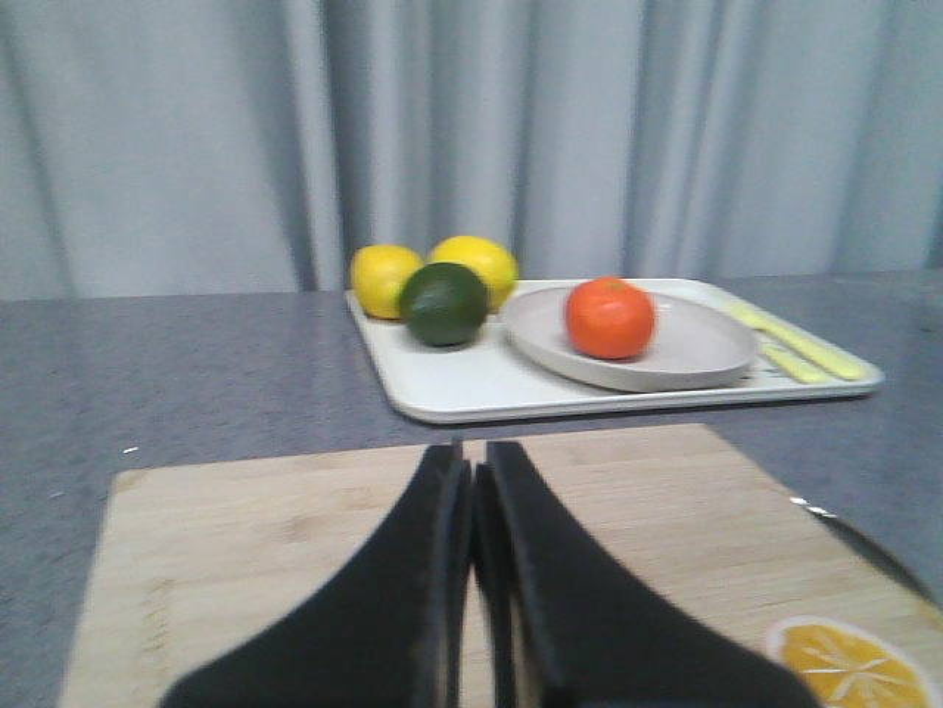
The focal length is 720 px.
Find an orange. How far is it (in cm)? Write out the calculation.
Pixel: (610, 313)
Endpoints: (566, 317), (654, 317)
Span in the image = 654 - 566 = 88 px
Physical span ~ 6.6 cm
Depth = focal length * physical span / span in the image = 720 * 6.6 / 88 = 54.0 cm
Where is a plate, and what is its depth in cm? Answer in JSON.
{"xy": [699, 350], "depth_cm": 60.4}
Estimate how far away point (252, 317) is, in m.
0.62
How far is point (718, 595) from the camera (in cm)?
29.9
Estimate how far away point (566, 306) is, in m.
0.56
